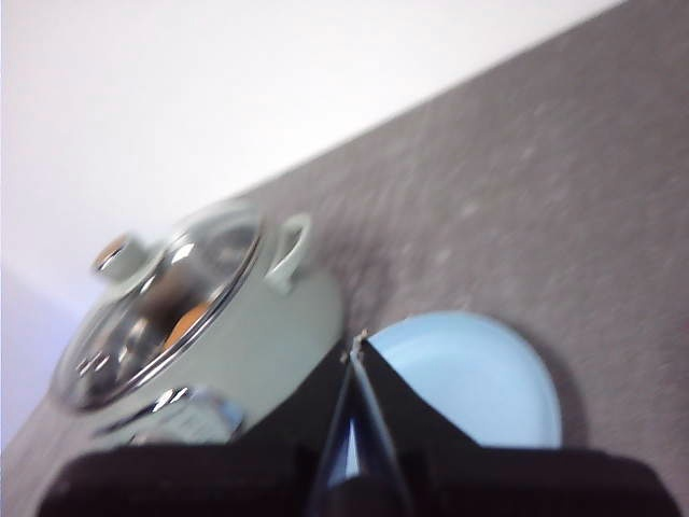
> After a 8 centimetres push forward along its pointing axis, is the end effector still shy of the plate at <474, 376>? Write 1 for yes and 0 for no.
1
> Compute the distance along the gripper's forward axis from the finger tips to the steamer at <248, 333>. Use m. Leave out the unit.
0.201
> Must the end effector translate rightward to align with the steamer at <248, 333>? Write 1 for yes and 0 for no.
0
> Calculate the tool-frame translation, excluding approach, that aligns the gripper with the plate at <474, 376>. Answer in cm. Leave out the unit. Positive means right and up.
(8.6, -13.0)
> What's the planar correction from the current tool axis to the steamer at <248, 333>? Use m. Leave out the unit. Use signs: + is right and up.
(-0.078, -0.111)
